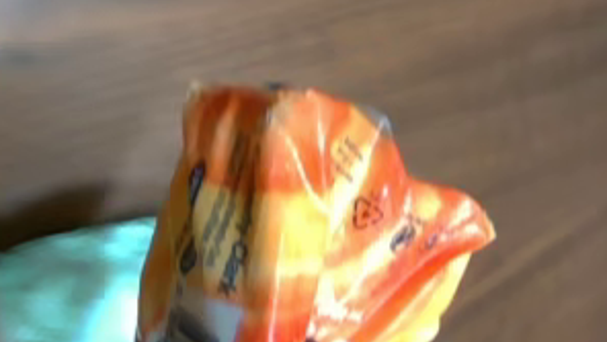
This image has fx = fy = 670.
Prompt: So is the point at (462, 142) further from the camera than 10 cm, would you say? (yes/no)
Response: Yes

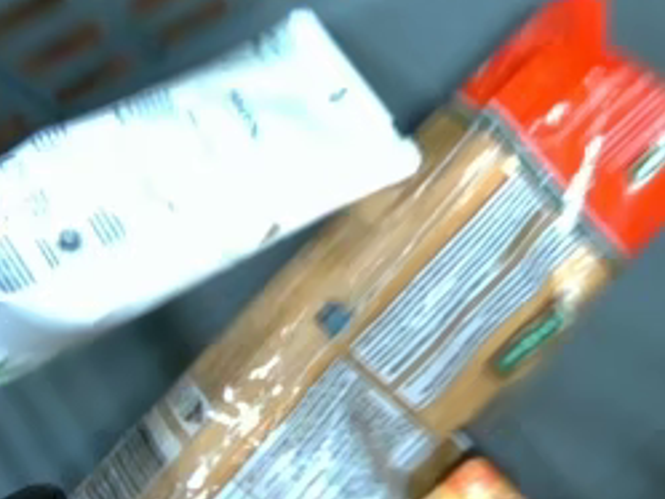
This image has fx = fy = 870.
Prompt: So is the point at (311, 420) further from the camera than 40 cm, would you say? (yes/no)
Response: No

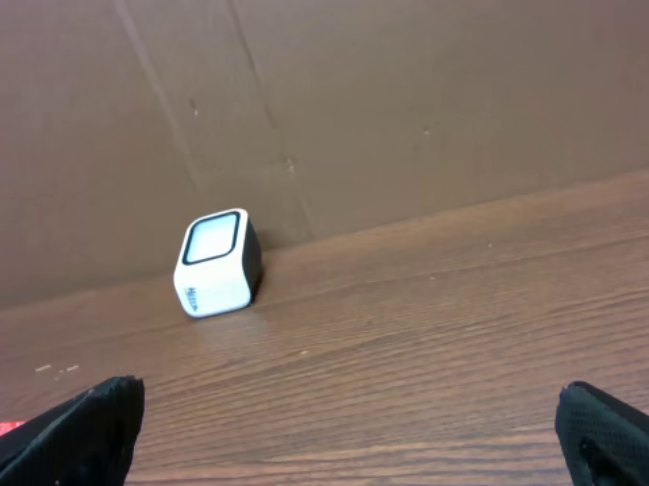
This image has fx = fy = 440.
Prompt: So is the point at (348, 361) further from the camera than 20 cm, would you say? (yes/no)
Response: Yes

